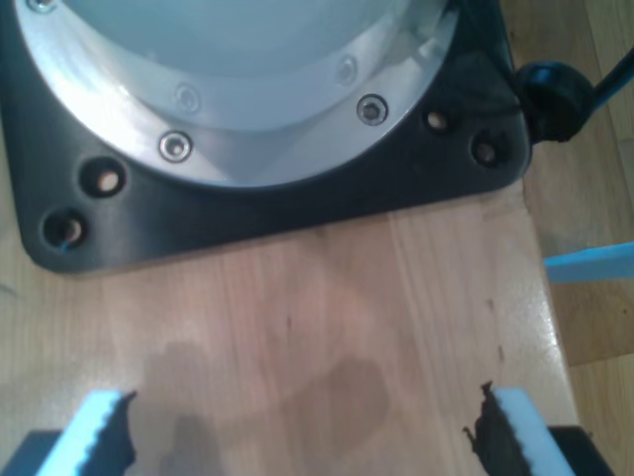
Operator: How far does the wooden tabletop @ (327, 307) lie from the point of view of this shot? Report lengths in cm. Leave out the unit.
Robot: 17.4
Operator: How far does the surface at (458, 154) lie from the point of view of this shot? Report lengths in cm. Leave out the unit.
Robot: 17.5
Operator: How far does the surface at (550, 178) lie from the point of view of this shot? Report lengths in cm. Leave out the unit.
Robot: 97.5
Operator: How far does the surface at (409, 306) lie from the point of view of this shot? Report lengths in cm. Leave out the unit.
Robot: 17.5
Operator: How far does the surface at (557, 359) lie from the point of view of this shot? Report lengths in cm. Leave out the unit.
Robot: 17.6
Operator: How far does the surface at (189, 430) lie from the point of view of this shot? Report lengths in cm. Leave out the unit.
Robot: 16.9
